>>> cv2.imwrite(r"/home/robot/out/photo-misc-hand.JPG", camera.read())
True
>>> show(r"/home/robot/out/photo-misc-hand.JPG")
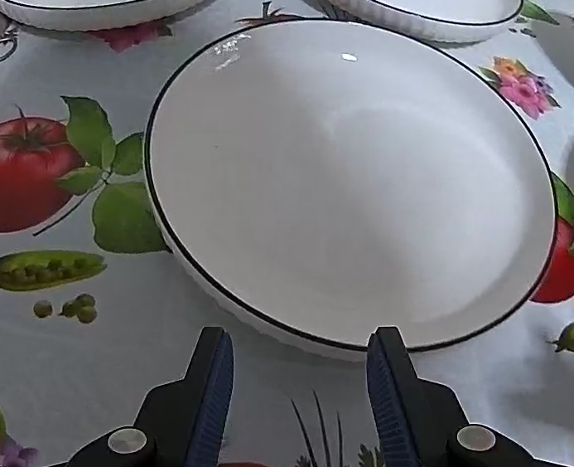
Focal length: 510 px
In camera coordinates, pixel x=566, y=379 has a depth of 7.4 in.
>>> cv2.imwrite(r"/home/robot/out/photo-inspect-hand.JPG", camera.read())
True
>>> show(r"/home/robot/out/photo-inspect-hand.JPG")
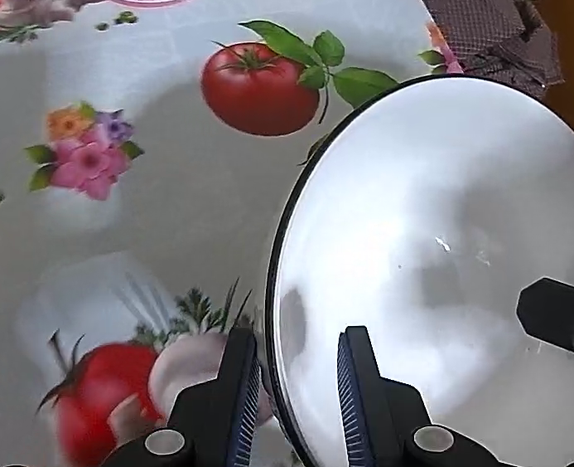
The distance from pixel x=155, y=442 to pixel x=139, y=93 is 8.5 in.
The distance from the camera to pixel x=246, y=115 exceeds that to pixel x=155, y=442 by 7.5 in.
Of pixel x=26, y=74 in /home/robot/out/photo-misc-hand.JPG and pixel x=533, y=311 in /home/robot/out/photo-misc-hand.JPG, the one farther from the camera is pixel x=26, y=74 in /home/robot/out/photo-misc-hand.JPG.
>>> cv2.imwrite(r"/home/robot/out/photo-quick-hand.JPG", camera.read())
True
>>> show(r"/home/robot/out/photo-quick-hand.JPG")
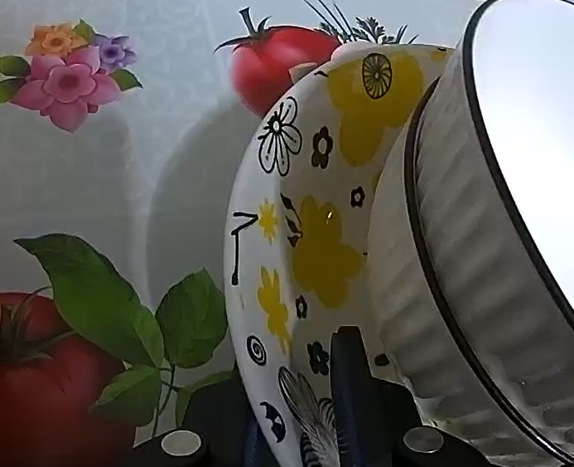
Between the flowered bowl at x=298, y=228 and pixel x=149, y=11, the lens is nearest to the flowered bowl at x=298, y=228.
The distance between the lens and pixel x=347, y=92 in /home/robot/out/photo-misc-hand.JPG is 9.7 in.
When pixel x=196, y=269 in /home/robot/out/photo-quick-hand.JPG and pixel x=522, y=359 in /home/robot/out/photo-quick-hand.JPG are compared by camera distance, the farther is pixel x=196, y=269 in /home/robot/out/photo-quick-hand.JPG.
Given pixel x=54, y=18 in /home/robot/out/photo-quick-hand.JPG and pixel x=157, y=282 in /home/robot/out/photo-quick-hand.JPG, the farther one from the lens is pixel x=54, y=18 in /home/robot/out/photo-quick-hand.JPG.
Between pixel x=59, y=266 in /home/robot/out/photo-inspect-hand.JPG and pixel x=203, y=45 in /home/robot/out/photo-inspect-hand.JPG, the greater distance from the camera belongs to pixel x=203, y=45 in /home/robot/out/photo-inspect-hand.JPG.
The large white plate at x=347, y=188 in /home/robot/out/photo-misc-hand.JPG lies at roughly 8.6 in from the camera.
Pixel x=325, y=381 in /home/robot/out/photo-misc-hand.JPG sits 7.0 in from the camera.
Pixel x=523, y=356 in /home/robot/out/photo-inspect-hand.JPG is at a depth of 6.2 in.
